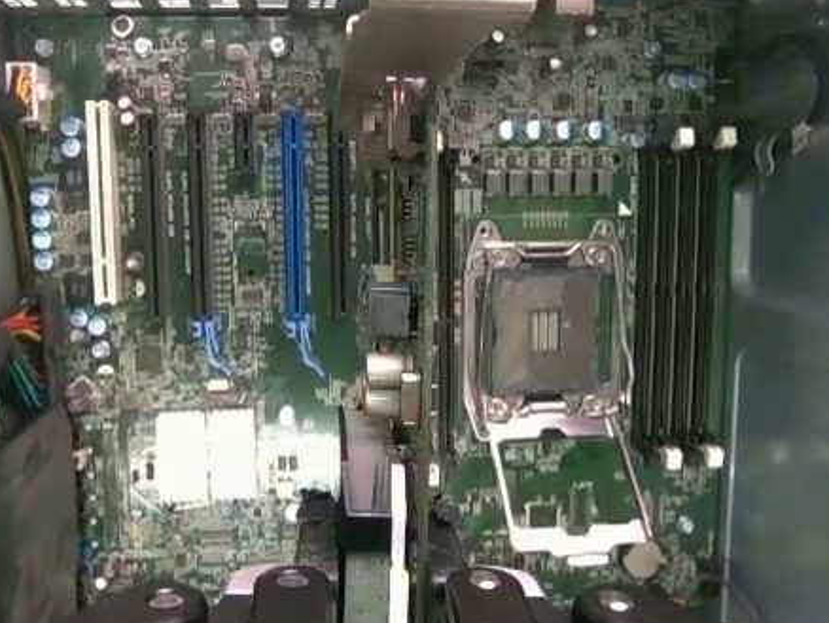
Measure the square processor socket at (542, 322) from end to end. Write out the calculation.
Physical size ≈ 6.1 cm
Edge pixels: (541, 398), (543, 268)
Apparent size = √((543 − 541)² + (398 − 268)²) = 130 px
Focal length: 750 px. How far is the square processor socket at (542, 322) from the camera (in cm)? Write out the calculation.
Depth = focal length × physical size ÷ apparent size = 750 × 6.1 ÷ 130 = 35.2 cm
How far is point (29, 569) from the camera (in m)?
0.26
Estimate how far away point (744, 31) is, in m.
0.34
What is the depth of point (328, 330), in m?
0.34
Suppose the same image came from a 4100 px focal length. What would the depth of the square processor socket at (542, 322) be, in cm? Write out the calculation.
Depth = focal length × physical size ÷ apparent size = 4100 × 6.1 ÷ 130 = 192.4 cm
